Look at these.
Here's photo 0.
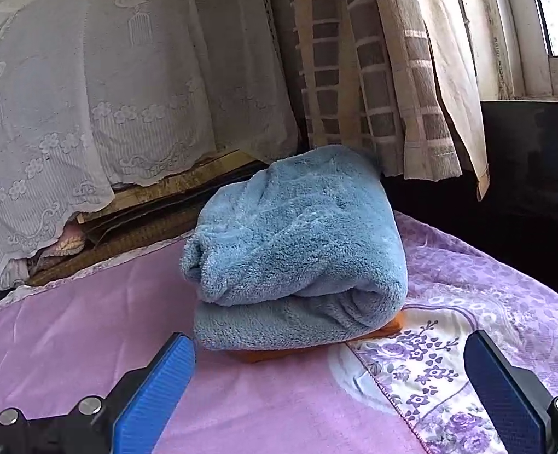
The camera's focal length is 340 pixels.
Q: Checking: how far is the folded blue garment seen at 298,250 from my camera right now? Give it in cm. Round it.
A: The camera is 25 cm from the folded blue garment seen at 298,250.
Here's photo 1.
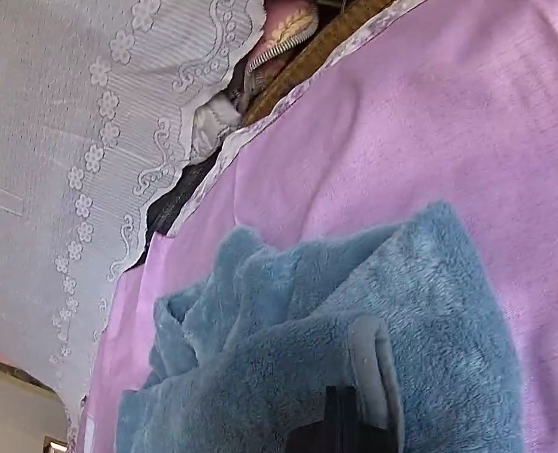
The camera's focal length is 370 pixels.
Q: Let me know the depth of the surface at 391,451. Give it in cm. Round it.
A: The camera is 8 cm from the surface at 391,451.
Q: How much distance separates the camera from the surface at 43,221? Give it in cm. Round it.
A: Estimated at 65 cm.
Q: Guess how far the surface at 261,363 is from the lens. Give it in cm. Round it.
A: About 14 cm.
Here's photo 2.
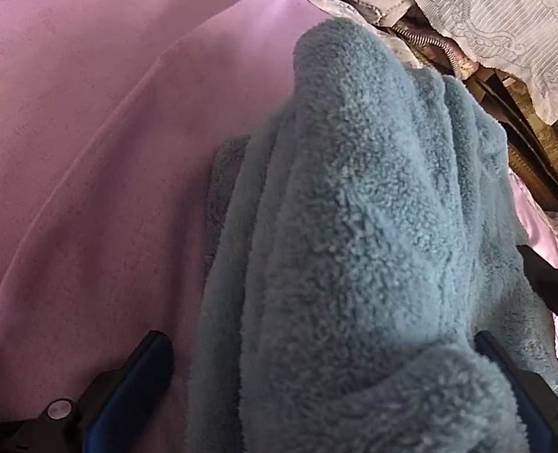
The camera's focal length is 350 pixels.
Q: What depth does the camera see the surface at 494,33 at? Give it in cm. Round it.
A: About 37 cm from the camera.
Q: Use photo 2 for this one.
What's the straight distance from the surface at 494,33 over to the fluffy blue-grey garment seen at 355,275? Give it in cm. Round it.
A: It's about 50 cm.
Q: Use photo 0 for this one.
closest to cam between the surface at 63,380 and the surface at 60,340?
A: Going with the surface at 63,380.
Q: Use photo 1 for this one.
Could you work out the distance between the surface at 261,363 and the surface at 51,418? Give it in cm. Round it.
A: Estimated: 203 cm.
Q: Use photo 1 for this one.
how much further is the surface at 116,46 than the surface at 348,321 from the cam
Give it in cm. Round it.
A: 30 cm.
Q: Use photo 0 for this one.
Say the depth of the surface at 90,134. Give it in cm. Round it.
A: The depth is 59 cm.
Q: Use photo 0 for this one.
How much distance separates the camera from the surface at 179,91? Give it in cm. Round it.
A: It's 67 cm away.
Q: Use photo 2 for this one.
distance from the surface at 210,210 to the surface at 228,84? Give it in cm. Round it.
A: Estimated: 8 cm.
